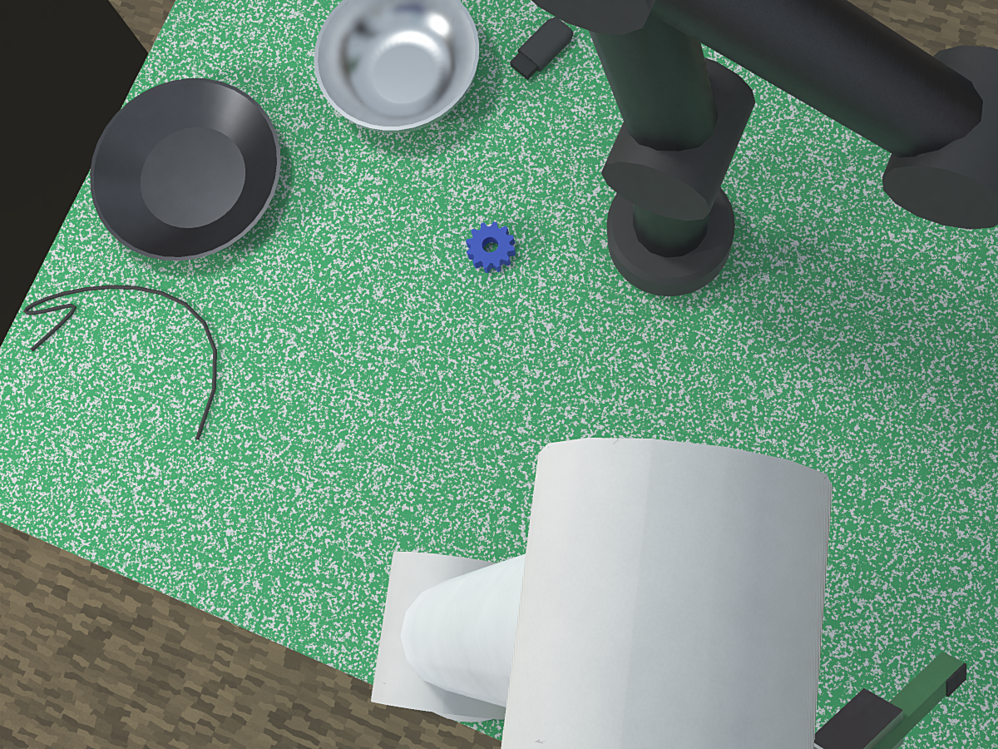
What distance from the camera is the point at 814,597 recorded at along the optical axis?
1.029 ft

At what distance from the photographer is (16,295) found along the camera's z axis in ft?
5.029

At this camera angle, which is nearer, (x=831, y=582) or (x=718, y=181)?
(x=718, y=181)

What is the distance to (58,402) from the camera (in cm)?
95.4

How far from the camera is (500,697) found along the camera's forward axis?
46.3 centimetres

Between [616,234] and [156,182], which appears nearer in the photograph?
[616,234]

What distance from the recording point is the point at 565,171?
0.958 meters

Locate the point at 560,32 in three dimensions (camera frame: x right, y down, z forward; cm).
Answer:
(4.7, -26.5, 97.4)

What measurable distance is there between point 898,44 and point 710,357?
318mm

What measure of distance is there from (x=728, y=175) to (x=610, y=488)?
675mm

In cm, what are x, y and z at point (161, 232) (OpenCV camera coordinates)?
(-26.1, -11.0, 97.0)

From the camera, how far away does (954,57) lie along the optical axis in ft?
2.261

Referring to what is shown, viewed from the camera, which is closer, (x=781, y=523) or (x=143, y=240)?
(x=781, y=523)

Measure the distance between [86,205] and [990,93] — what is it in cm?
67.0

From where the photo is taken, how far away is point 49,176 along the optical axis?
59.40 inches

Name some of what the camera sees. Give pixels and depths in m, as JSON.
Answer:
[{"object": "plate", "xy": [185, 169], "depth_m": 0.986}, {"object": "plug", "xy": [542, 47], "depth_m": 0.972}]

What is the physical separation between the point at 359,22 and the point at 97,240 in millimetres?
268

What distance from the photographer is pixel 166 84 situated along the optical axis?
986 millimetres
